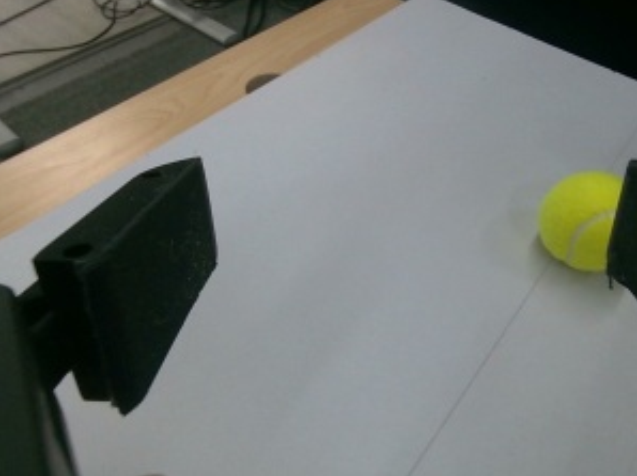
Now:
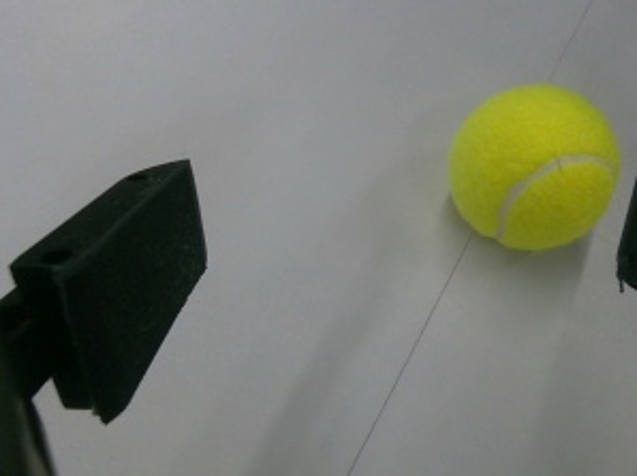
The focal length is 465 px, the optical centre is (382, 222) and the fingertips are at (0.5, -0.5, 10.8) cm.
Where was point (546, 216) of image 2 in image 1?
[598, 244]
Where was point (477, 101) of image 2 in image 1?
[556, 181]
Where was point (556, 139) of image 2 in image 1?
[606, 200]
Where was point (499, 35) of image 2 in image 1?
[573, 139]
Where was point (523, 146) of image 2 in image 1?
[587, 203]
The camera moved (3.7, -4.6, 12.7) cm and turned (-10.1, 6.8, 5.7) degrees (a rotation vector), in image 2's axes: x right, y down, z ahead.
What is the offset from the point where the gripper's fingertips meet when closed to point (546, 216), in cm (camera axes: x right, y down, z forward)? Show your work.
In image 1: (598, 244)
Lens distortion: small
Without the rotation = (598, 244) rotated by (10.1, -6.8, -5.7) degrees = (533, 144)
Disparity in y = 144 − 216 = -72 px
Pixels from centre = 144 − 222 = -78 px
Depth = (focal length × move down − pixels from centre × move ahead) ÷ disparity = (465 × (-4.6) − (-78) × 12.7) ÷ (-72) = (-2139 − (-990.6)) ÷ (-72) = -1148.4 ÷ (-72) = 16.0 cm
Right of the camera = (x − centre x) × depth ÷ focal length = (546 − 382) × 16.0 ÷ 465 = 5.6 cm
Down from the camera = (y − centre y) × depth ÷ focal length = (216 − 222) × 16.0 ÷ 465 = -0.2 cm
From the fingertips = (right, down, depth) − fingertips = (5.6, -0.2, 16.0) − (0.5, -0.5, 10.8) = (5.1, 0.3, 5.2) cm
If I closed now, would that point be between the fingertips? no
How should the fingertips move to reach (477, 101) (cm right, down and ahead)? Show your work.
In image 1: (556, 181)
Lens distortion: small
Without the rotation = (556, 181) rotated by (10.1, -6.8, -5.7) degrees = (491, 85)
Disparity in y = 85 − 101 = -16 px
Pixels from centre = 85 − 222 = -137 px
Depth = (focal length × move down − pixels from centre × move ahead) ÷ disparity = (465 × (-4.6) − (-137) × 12.7) ÷ (-16) = (-2139 − (-1739.9)) ÷ (-16) = -399.1 ÷ (-16) = 24.9 cm
Right of the camera = (x − centre x) × depth ÷ focal length = (477 − 382) × 24.9 ÷ 465 = 5.1 cm
Down from the camera = (y − centre y) × depth ÷ focal length = (101 − 222) × 24.9 ÷ 465 = -6.5 cm
From the fingertips = (right, down, depth) − fingertips = (5.1, -6.5, 24.9) − (0.5, -0.5, 10.8) = (4.6, -6.0, 14.1) cm
If I closed now, would that point be between the fingertips? no
